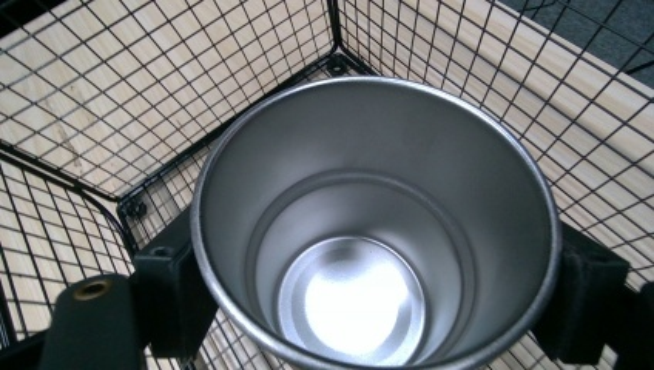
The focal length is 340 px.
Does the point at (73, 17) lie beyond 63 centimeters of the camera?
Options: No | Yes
No
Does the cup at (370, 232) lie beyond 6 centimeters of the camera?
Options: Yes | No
Yes
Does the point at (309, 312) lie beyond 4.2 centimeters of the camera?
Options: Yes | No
Yes
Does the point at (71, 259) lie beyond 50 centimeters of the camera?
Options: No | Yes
No
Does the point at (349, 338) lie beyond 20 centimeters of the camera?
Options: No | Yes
No
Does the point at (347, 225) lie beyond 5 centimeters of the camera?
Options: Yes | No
Yes
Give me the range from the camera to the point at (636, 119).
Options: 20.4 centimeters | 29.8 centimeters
20.4 centimeters
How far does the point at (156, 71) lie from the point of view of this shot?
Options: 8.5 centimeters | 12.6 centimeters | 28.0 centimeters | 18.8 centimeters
28.0 centimeters
